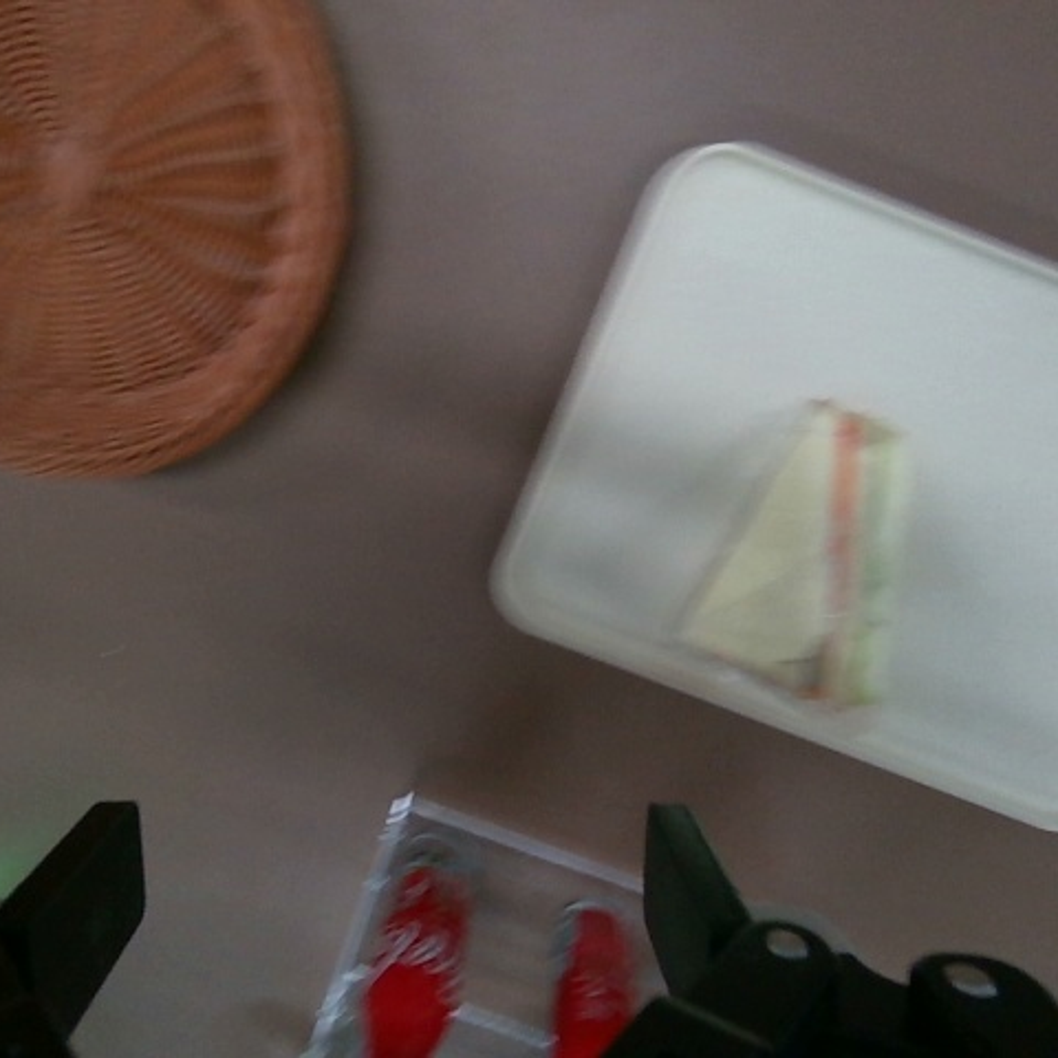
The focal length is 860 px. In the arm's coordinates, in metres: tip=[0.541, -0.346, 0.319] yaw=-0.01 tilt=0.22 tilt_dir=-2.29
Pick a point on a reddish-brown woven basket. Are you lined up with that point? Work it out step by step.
Reddish-brown woven basket: pixel (58, 214)
Going straight down, the gripper lands at: (523, 446)
Gap right in the picture ≈ -0.237 m
Gap up in the picture ≈ 0.121 m
Picture right, in the arm's axes = (cos(yaw), sin(yaw)) = (cos(-0.01), sin(-0.01)) = (1.000, -0.010)
Picture up, in the arm's axes = (-sin(yaw), cos(yaw)) = (0.010, 1.000)
Move = gap right × picture right + gap up × picture up = -0.237 × (1.000, -0.010) + 0.121 × (0.010, 1.000) = (-0.236, 0.123) m
New position = tip + move = (0.541, -0.346) + (-0.236, 0.123) = (0.305, -0.223) m
Distance to move = √((-0.236)² + 0.123²) = 0.266 m
Lined up (within 0.02 m)? 0.266 ≥ 0.02, so no
